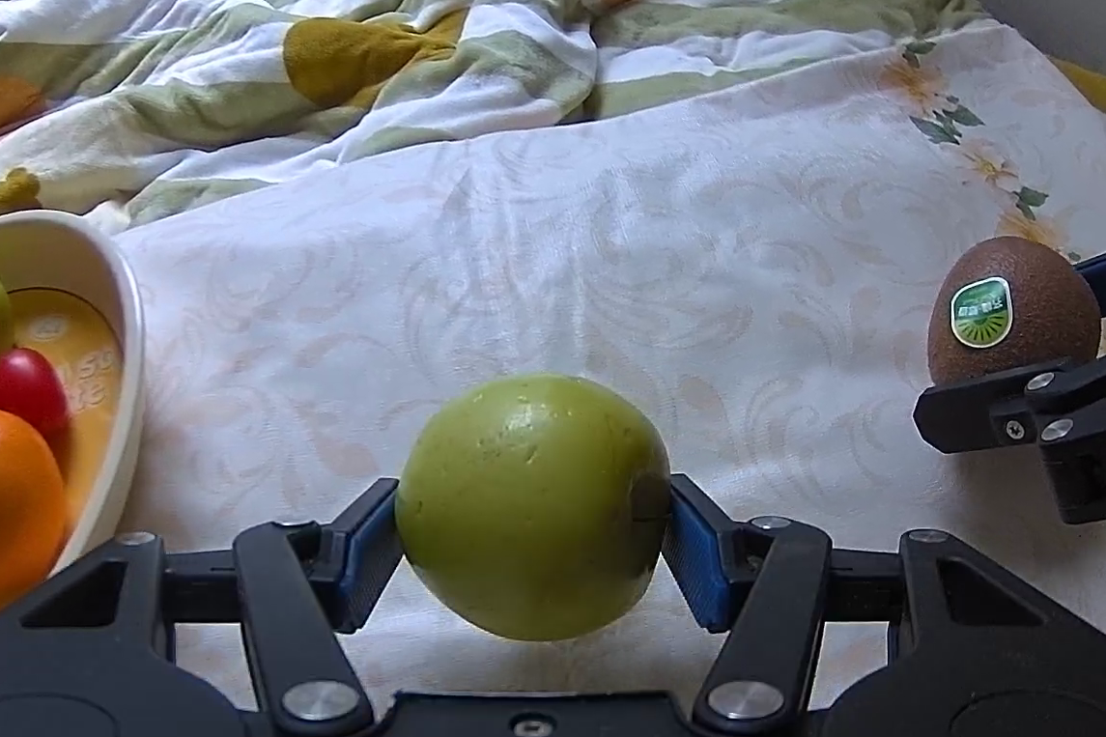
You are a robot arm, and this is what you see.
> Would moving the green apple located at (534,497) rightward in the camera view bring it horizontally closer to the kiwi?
yes
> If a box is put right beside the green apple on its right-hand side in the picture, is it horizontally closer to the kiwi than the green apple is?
yes
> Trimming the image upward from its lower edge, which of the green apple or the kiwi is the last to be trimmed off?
the kiwi
